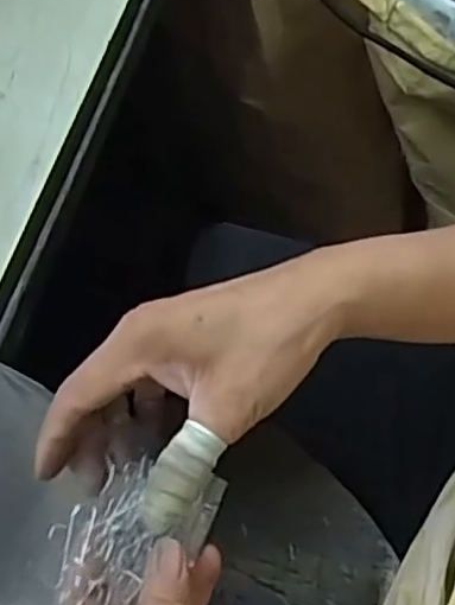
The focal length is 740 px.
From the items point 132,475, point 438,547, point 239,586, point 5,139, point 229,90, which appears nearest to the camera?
point 132,475

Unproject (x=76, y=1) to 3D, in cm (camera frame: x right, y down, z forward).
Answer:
(-9.9, -19.8, 47.9)

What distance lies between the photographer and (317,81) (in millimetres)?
775

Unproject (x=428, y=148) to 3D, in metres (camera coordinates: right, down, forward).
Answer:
(0.232, -0.178, 0.833)

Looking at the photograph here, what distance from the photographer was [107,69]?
0.459m

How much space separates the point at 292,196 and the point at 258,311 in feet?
1.913

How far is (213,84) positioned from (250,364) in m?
0.530

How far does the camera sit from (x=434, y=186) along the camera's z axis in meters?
0.893

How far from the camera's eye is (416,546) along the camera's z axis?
410 mm

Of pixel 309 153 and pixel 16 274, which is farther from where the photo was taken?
pixel 309 153

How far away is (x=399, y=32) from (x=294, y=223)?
30.3cm

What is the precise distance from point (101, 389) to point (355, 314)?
0.365 ft

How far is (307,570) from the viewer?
3.329ft

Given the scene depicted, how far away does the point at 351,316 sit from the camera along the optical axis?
31.4 cm

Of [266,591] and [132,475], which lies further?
[266,591]

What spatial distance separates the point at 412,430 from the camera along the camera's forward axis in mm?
643

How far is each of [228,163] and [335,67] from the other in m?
0.160

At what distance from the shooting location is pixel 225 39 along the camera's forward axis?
71.8cm

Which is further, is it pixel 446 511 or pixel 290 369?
pixel 446 511

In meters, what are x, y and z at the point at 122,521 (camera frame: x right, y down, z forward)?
(-0.045, 0.094, 0.325)

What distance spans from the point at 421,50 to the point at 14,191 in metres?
0.379

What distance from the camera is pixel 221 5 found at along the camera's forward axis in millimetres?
685

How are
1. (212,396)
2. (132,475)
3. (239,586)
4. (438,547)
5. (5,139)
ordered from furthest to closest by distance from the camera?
1. (239,586)
2. (5,139)
3. (438,547)
4. (132,475)
5. (212,396)
